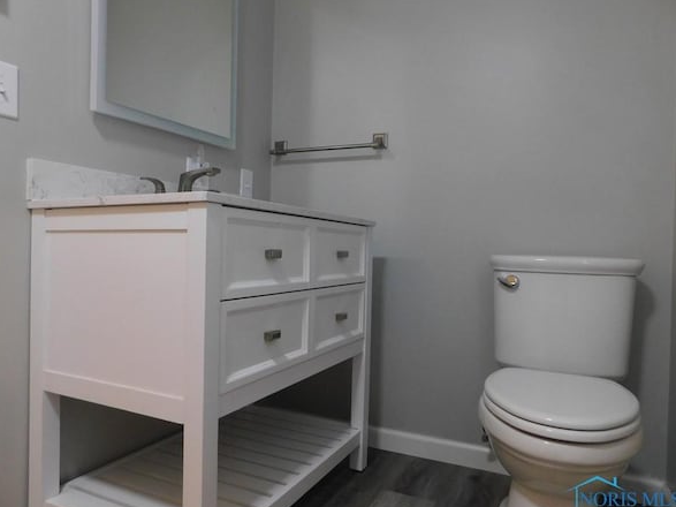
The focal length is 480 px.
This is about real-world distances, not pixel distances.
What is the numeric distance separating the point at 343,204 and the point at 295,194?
230 mm

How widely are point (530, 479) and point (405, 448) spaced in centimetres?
74

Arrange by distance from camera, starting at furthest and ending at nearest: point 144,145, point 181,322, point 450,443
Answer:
point 450,443, point 144,145, point 181,322

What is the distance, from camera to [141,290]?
3.31 ft

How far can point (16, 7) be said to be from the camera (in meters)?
1.09

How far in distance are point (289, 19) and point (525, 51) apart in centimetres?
98

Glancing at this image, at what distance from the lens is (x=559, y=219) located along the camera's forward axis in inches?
64.1

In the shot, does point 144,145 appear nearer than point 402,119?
Yes

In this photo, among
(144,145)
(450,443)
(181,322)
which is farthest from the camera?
(450,443)

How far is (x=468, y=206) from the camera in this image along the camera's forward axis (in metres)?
1.75

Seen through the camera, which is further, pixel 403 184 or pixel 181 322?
pixel 403 184

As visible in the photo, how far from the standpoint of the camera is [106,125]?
1.32 m

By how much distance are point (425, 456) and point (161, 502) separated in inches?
39.7

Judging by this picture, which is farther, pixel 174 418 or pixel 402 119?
pixel 402 119

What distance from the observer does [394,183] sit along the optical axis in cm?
186

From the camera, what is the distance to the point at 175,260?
0.96 metres

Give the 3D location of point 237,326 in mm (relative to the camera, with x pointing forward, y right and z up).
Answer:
(1027, -215, -156)

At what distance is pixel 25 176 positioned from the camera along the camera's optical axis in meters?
1.12

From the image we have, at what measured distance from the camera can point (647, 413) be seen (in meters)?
1.55

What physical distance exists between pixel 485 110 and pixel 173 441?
5.07ft

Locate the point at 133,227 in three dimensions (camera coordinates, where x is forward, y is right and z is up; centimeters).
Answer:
(101, -43, 5)

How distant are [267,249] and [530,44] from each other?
3.98 ft

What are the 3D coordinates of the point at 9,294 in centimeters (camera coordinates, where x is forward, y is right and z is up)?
(110, -76, -9)
